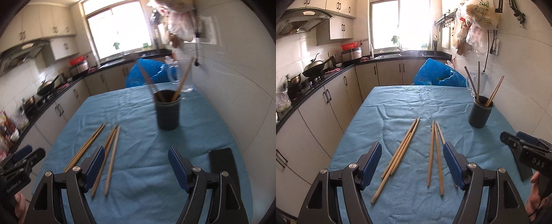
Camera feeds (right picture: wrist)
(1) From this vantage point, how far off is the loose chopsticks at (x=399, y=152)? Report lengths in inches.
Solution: 11.0 inches
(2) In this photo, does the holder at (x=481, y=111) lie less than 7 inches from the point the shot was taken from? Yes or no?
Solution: no
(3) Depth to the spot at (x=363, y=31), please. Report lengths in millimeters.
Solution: 1494 millimeters
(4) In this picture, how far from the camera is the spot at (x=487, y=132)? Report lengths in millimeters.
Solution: 340 millimeters
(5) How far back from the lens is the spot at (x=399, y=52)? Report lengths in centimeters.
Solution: 176.9 centimeters
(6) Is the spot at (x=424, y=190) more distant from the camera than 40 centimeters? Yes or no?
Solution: no
